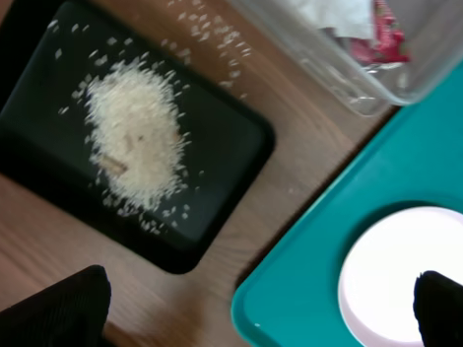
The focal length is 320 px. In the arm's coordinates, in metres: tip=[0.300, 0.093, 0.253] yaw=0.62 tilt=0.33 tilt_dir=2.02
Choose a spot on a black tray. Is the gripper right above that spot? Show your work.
Black tray: pixel (10, 129)
Spot straight below the gripper: (251, 169)
Offset right in the image ≈ -0.254 m
Offset up in the image ≈ 0.043 m
Image right, in the arm's axes = (cos(yaw), sin(yaw)) = (cos(0.62), sin(0.62)) = (0.814, 0.581)
Image up, in the arm's axes = (-sin(yaw), cos(yaw)) = (-0.581, 0.814)
Move = offset right · image right + offset up · image up = -0.254 · (0.814, 0.581) + 0.043 · (-0.581, 0.814) = (-0.232, -0.113) m
Goal = tip + move = (0.300, 0.093) + (-0.232, -0.113) = (0.068, -0.020) m
Distance to move = √((-0.232)² + (-0.113)²) = 0.258 m
Lined up (within 0.02 m)? 0.258 ≥ 0.02, so no
